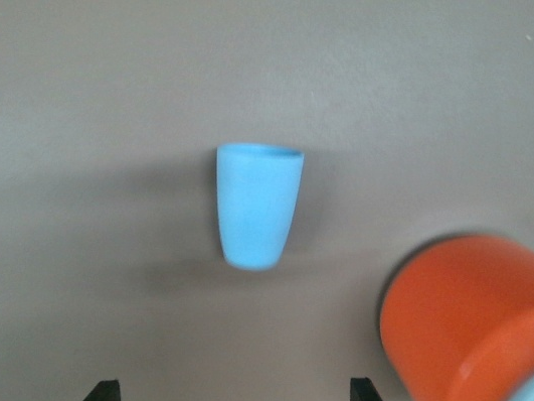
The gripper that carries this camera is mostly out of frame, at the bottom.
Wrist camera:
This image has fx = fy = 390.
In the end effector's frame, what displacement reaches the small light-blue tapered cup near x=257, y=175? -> right: 0.9 cm, up: 9.6 cm, forward: 17.2 cm
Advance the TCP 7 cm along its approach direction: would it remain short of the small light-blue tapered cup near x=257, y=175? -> yes
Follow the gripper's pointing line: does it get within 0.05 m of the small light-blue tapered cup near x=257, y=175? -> no
